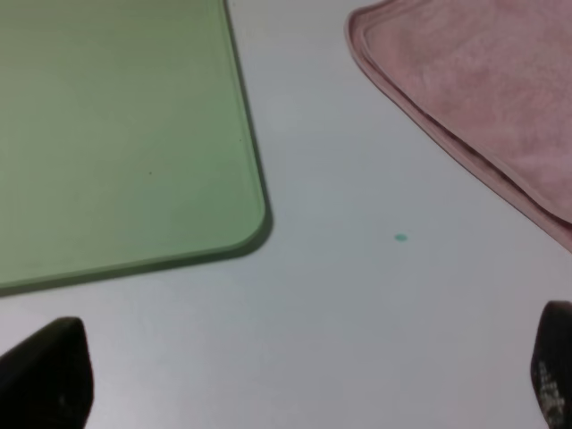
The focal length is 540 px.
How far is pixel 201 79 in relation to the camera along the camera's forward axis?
481 mm

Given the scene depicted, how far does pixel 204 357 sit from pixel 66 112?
0.817 ft

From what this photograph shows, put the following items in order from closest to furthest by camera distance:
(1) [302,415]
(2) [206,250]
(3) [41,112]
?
(1) [302,415] < (2) [206,250] < (3) [41,112]

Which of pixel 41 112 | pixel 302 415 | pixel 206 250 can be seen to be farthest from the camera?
pixel 41 112

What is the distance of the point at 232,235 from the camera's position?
394 millimetres

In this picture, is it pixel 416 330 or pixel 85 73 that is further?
pixel 85 73

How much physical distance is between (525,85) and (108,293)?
379 millimetres

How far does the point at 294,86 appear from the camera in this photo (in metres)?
0.479

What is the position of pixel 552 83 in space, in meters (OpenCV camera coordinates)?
(0.230, -0.110, 0.473)

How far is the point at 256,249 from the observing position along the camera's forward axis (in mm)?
391

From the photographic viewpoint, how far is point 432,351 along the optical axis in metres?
0.349

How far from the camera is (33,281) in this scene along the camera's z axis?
1.230 ft

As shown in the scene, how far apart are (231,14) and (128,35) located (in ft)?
0.331

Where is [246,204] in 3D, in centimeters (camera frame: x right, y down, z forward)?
(-2.9, -0.5, 40.9)

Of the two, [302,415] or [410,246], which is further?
[410,246]

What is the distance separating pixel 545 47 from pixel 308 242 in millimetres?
293

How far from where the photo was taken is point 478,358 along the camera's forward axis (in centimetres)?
34.7

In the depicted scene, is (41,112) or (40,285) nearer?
(40,285)

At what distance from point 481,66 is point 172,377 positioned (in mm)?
362

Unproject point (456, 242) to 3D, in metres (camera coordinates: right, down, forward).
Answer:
(0.123, 0.022, 0.392)

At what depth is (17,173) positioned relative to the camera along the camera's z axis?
42.9 cm

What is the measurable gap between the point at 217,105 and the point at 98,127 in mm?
99

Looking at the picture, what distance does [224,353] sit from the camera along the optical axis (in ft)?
1.149
